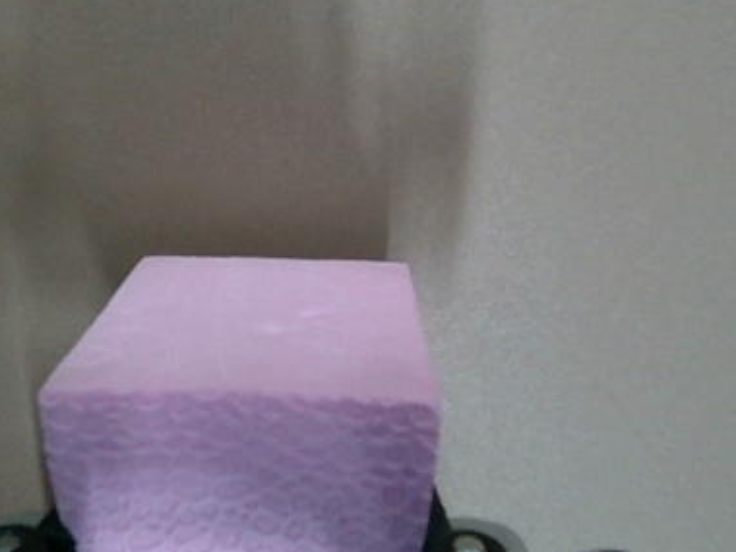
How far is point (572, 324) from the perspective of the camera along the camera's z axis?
196 mm

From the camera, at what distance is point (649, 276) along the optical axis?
0.632ft

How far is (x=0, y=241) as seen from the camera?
0.177m

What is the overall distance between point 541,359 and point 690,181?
0.057 meters

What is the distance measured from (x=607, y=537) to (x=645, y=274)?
7.8 cm

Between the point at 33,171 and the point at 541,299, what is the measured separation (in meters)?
0.128

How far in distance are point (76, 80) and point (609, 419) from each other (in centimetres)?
16.0

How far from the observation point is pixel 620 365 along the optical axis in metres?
0.201

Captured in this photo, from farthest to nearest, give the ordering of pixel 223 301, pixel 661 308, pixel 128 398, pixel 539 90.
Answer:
pixel 661 308 > pixel 539 90 > pixel 223 301 > pixel 128 398

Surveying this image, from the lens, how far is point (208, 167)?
175mm

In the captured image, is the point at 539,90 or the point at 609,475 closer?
the point at 539,90

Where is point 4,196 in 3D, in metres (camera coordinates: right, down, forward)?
(-0.087, -0.019, 0.173)

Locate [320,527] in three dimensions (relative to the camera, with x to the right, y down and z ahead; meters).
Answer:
(-0.007, 0.038, 0.117)

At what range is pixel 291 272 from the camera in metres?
0.154

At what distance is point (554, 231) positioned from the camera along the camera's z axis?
7.34 inches

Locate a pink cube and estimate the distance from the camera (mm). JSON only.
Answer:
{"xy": [245, 479], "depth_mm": 113}

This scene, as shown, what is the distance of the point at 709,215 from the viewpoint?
0.188 meters

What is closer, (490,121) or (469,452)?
(490,121)
